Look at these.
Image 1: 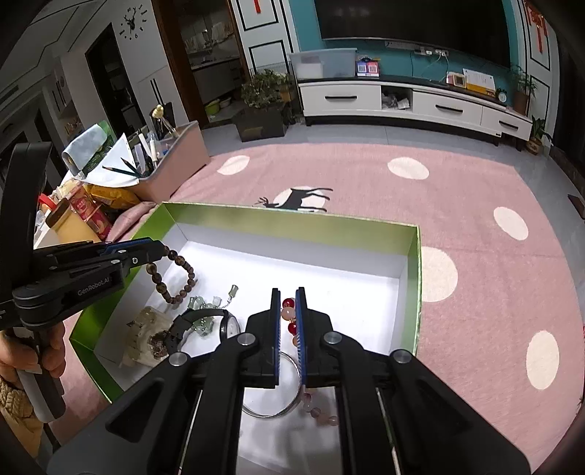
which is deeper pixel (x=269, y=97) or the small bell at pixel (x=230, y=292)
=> pixel (x=269, y=97)
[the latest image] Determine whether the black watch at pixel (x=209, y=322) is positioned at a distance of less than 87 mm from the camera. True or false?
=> false
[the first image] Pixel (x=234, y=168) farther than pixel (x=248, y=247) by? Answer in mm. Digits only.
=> 168
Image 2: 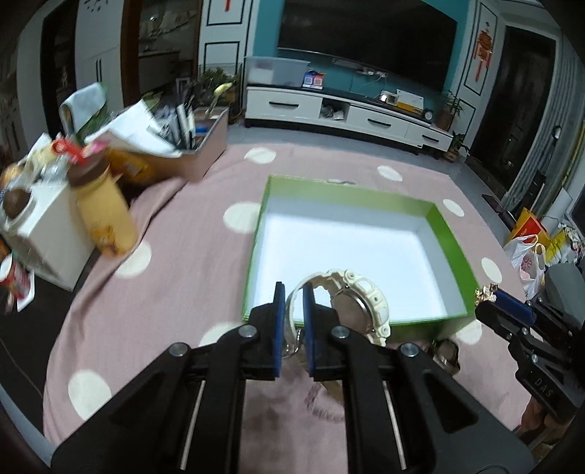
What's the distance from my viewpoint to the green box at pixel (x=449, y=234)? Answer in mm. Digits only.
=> 274
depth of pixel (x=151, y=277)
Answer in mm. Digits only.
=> 241
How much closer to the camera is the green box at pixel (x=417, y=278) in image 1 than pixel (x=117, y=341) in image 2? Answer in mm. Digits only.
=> 48
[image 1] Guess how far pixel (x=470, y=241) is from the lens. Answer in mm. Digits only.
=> 206
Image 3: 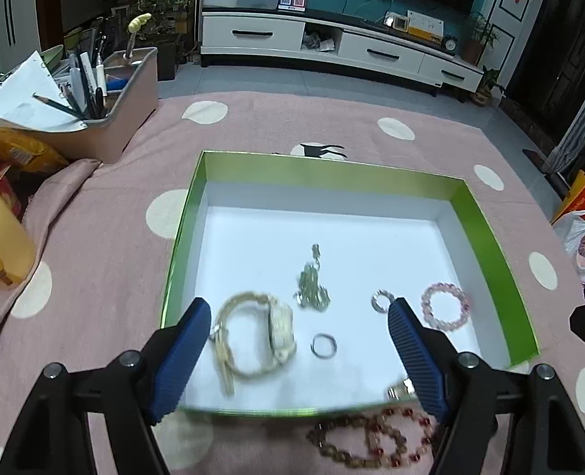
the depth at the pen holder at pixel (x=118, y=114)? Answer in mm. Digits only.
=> 292
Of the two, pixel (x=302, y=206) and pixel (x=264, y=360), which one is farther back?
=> pixel (x=302, y=206)
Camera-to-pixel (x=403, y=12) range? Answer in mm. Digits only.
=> 1501
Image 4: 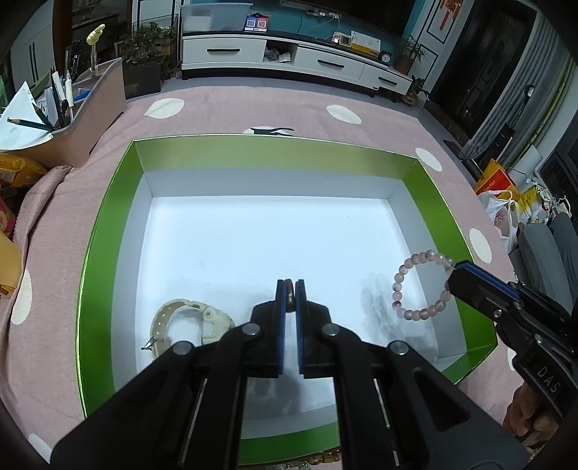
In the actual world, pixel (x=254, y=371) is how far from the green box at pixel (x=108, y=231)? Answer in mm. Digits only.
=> 120
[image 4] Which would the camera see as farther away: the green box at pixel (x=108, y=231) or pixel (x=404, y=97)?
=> pixel (x=404, y=97)
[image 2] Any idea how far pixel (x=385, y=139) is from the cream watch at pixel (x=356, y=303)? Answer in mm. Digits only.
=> 2099
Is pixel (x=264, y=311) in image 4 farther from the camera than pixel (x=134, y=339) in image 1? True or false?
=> false
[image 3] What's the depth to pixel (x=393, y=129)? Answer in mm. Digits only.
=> 453
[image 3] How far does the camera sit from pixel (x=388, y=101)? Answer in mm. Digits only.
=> 1560
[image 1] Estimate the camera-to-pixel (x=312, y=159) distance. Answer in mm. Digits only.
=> 379
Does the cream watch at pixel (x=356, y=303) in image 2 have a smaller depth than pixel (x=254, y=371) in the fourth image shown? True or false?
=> false
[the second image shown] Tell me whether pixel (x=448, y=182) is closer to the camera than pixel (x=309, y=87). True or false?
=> true
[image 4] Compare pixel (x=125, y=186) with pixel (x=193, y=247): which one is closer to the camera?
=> pixel (x=125, y=186)
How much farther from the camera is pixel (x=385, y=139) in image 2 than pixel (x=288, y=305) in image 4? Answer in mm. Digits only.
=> 1726
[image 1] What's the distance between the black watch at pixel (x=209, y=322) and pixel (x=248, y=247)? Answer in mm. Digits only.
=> 91
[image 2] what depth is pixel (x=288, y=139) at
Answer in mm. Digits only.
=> 1633
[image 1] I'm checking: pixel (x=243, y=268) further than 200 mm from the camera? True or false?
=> true
